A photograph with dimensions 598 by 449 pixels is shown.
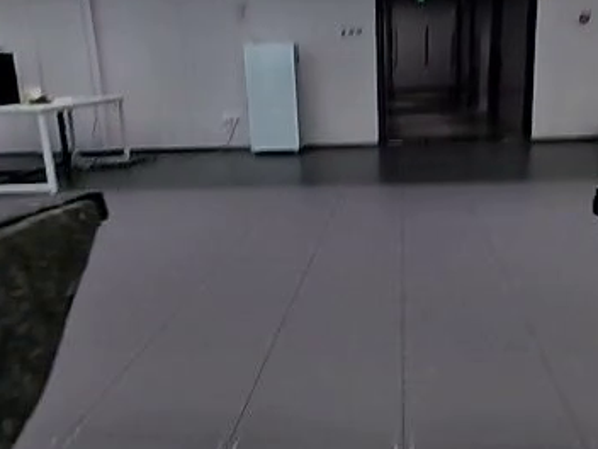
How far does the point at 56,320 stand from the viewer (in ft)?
0.308

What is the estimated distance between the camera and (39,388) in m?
0.092

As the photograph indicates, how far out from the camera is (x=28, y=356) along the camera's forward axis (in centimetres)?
8.7

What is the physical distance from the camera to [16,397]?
0.280ft
